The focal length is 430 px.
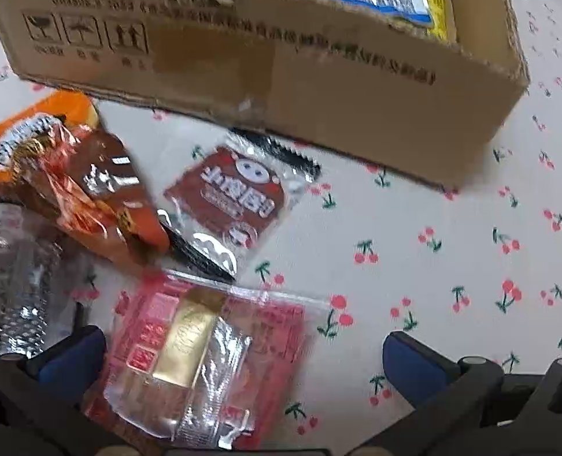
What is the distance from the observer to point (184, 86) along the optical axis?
0.186 metres

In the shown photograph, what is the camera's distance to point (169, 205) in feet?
0.575

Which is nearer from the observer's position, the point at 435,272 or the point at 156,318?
the point at 156,318

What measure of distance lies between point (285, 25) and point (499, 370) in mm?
131

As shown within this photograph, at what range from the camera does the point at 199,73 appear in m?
0.176

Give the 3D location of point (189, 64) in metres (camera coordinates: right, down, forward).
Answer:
(-0.038, -0.070, 0.173)

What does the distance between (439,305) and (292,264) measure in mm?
66

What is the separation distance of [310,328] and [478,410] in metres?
0.093

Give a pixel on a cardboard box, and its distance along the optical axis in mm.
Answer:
(261, 68), 166 mm

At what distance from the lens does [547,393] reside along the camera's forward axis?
0.226ft

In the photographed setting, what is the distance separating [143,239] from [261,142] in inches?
3.13

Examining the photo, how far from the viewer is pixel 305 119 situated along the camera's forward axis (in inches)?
7.33

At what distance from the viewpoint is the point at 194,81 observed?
0.181 metres

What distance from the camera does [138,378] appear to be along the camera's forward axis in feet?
0.409

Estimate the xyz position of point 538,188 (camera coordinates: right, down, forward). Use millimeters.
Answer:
(149, -23, 216)

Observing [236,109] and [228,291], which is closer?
[228,291]

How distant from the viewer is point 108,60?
179 mm

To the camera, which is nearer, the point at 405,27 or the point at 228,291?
the point at 405,27
